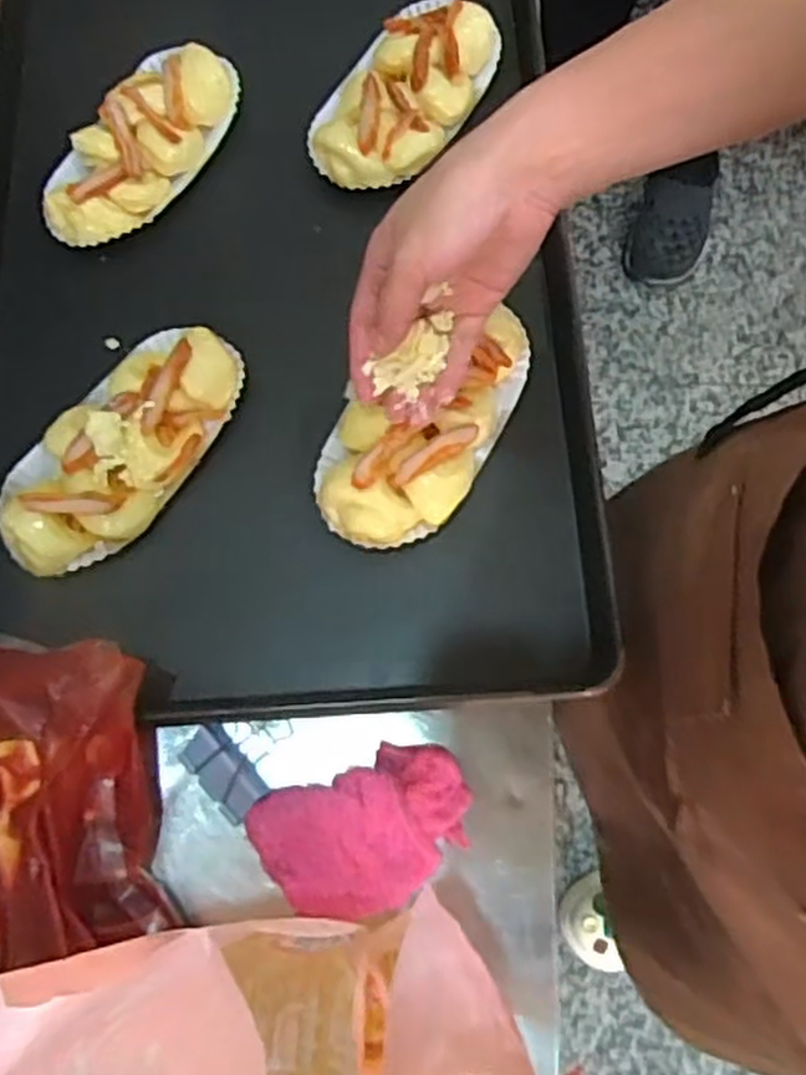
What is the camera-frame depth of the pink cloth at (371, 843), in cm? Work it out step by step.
Opposite edges: (265, 873), (468, 787)
True size parallel to the image plane ≈ 11.6 cm
Size in the image = √((468 - 265)² + (873 - 787)²) = 220 px
Focal length ≈ 880 px
Depth = focal length · true size / size in the image = 880 · 11.6 / 220 = 46.4 cm
